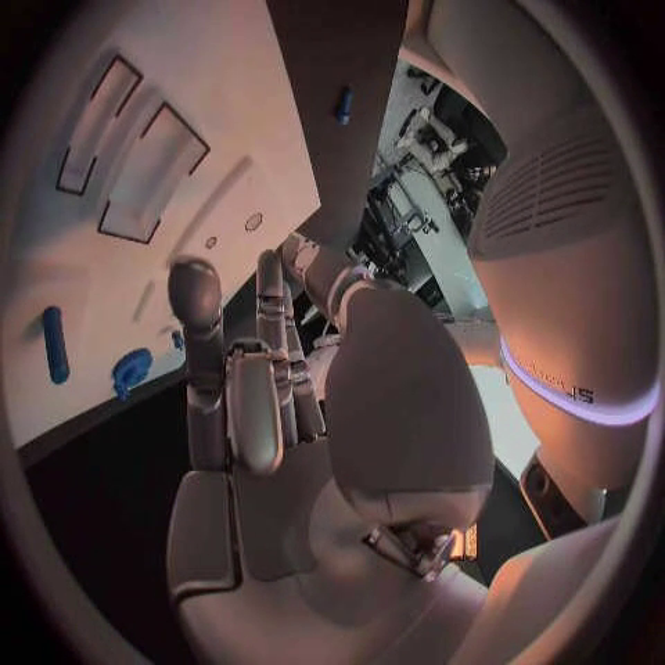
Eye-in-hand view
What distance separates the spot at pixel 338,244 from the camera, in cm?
Approximately 54.8 cm.
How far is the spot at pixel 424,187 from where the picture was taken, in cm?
Approximately 224.5 cm.
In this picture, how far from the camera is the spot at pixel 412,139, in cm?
Approximately 164.3 cm.
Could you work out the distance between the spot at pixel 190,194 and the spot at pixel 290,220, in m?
Approximately 0.160 m.
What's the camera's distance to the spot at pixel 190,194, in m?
Approximately 0.104 m.
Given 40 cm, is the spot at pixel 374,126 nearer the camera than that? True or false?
True.
